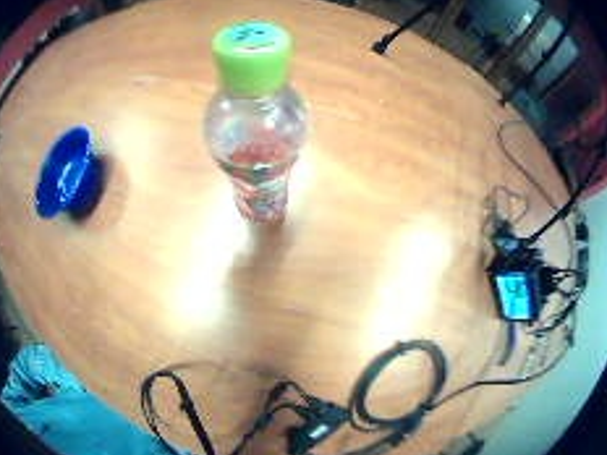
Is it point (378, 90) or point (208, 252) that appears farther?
point (378, 90)

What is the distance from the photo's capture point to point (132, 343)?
182mm

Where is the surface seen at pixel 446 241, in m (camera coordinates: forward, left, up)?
(0.288, -0.235, -0.027)

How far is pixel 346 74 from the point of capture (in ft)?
1.065

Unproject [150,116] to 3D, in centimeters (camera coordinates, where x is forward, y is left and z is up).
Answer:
(24.0, 25.5, 18.6)

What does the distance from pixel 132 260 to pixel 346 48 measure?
0.590 meters

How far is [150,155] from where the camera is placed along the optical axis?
9.09 inches

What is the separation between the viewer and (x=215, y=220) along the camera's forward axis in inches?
9.26

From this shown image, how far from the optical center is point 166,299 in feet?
0.674

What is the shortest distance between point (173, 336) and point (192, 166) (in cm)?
23.1

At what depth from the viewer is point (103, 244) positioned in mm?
196

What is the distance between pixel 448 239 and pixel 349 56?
423mm

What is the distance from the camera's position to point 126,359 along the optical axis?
0.175 metres

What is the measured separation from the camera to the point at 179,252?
0.219 meters

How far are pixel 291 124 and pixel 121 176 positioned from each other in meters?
0.298

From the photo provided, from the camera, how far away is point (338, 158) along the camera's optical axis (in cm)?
28.2

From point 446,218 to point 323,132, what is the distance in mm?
250

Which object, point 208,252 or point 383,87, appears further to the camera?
point 383,87

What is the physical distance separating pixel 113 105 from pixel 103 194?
0.643ft

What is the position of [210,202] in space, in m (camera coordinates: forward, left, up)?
(0.238, 0.120, 0.032)
